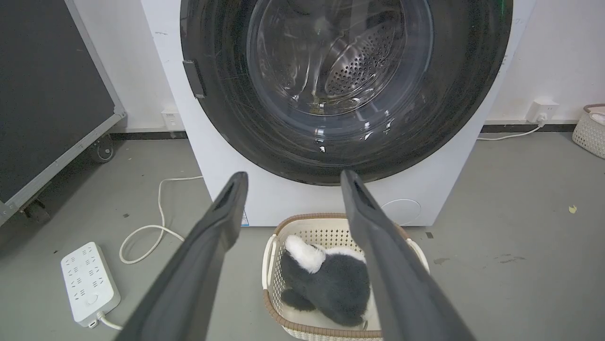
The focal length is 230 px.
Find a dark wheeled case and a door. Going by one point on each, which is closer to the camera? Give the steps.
Dark wheeled case: pixel (47, 94), depth ≈ 72.0 cm
Door: pixel (473, 94), depth ≈ 36.2 cm
Compare the depths: 36.2 < 72.0
Answer: door
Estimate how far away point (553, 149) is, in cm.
92.3
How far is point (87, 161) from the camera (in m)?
1.044
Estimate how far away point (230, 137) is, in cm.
44.4
